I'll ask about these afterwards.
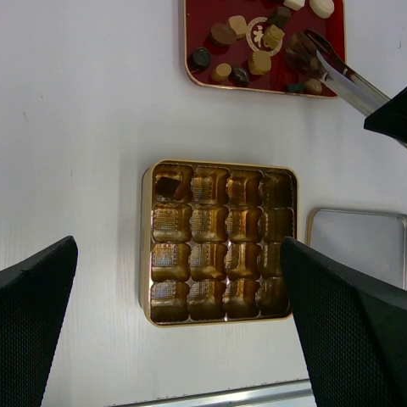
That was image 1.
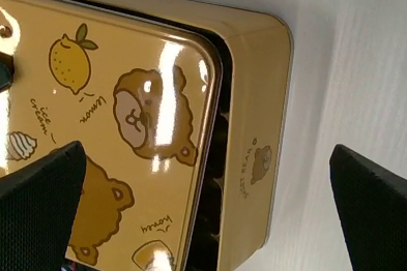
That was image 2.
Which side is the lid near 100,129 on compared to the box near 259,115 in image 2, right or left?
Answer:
left
